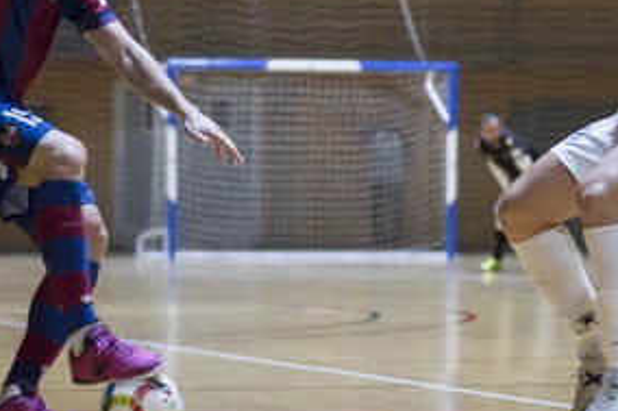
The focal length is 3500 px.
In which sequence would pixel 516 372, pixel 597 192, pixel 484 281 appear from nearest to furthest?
pixel 597 192
pixel 516 372
pixel 484 281

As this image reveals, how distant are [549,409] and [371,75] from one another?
29025mm

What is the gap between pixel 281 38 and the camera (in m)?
40.8

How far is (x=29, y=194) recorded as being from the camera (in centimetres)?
1074

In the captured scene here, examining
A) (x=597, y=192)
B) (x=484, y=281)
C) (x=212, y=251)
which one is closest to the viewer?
(x=597, y=192)

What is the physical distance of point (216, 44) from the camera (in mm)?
40366

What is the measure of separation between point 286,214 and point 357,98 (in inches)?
64.8

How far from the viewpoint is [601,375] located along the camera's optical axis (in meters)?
10.5

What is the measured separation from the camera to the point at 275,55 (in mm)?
40709

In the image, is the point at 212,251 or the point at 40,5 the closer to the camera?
the point at 40,5

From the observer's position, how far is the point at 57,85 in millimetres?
41888

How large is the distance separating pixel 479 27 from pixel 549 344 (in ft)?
80.2

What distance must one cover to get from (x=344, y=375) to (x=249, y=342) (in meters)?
3.38

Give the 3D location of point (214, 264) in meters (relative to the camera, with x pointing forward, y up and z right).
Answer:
(35.63, -0.60, -0.96)

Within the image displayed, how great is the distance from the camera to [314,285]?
93.5 ft

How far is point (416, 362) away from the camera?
51.8 feet

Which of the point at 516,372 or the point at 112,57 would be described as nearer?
the point at 112,57

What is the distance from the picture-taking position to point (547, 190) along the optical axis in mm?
10733

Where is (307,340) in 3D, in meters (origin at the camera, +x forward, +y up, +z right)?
(18.26, -0.70, -0.01)

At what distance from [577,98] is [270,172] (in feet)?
15.1

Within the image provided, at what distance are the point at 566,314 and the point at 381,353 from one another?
5590mm

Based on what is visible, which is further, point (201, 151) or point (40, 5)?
point (201, 151)

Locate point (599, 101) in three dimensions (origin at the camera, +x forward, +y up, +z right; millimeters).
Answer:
(43101, 1287, 3579)
